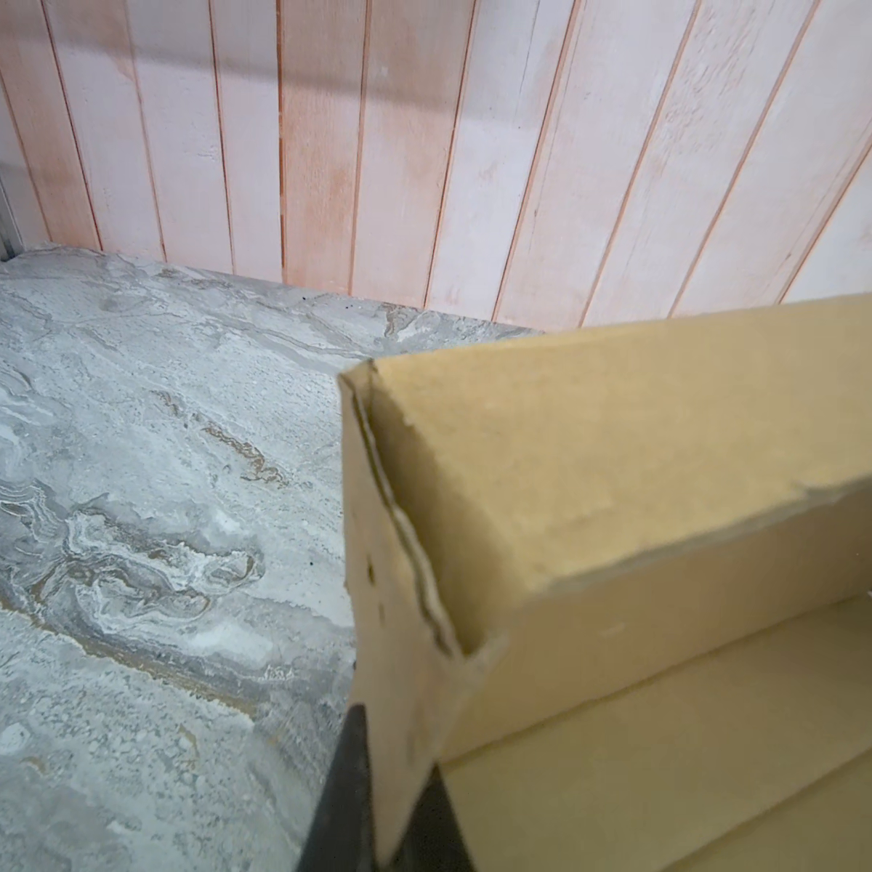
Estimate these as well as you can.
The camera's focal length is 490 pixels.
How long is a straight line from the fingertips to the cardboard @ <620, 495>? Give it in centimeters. 6.3 centimeters
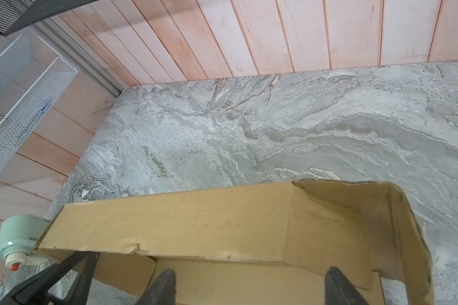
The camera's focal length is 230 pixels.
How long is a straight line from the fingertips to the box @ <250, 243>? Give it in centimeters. 3.7 centimeters
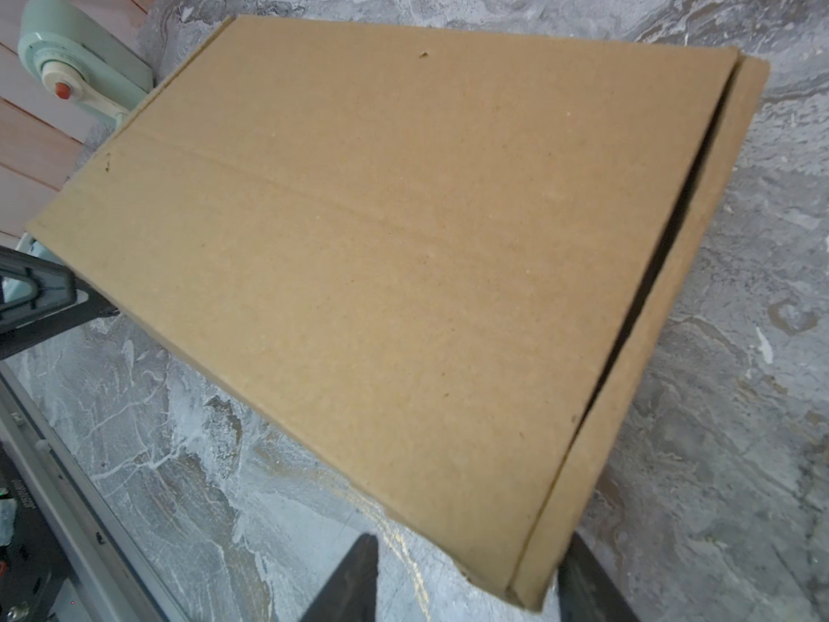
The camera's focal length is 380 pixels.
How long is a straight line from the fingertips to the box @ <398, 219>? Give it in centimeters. 9.5 centimeters
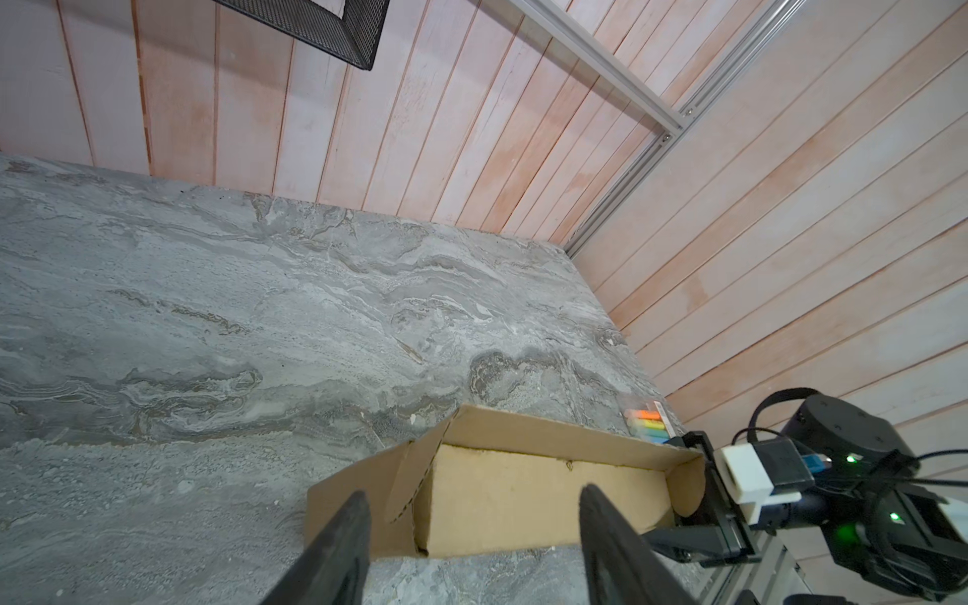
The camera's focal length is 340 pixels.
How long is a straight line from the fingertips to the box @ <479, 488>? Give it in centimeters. 10.1 centimeters
